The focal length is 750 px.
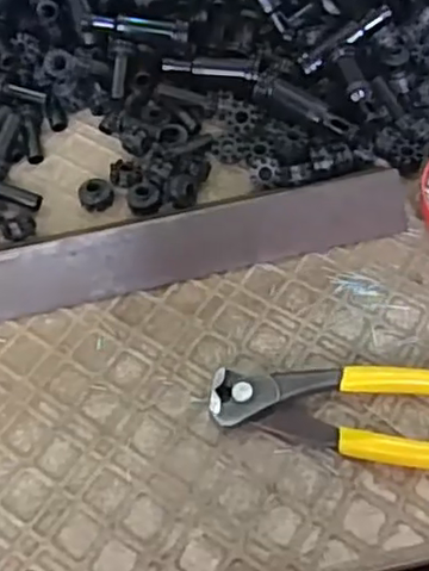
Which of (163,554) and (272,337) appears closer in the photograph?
(163,554)

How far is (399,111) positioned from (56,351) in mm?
243

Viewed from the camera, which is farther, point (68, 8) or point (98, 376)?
point (68, 8)

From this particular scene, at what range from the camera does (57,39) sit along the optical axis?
479 millimetres

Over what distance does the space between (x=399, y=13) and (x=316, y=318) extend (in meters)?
0.218

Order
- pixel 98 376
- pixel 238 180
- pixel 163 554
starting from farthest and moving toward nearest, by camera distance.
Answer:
pixel 238 180 > pixel 98 376 > pixel 163 554

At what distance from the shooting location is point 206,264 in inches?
16.05

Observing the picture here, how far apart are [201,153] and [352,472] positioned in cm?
20.7

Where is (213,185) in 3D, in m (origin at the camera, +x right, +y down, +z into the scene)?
(0.000, -0.060, 0.444)

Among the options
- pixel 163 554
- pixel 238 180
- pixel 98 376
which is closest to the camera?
pixel 163 554

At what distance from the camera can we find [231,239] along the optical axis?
16.00 inches

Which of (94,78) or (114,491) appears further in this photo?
(94,78)

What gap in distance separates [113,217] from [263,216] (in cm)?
9.1

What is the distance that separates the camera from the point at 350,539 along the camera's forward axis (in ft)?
1.085

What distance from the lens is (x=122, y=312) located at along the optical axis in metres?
0.399

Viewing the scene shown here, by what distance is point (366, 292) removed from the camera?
1.298ft

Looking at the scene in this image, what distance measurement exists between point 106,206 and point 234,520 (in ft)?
0.627

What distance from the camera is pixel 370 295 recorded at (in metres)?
0.394

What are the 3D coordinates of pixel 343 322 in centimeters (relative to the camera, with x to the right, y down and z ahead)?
(6.7, 1.9, 38.7)

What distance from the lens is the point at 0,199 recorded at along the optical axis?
443 mm

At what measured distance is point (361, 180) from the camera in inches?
16.33

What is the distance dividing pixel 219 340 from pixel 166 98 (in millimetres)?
167

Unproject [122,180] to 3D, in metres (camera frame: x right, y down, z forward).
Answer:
(-0.053, -0.061, 0.434)
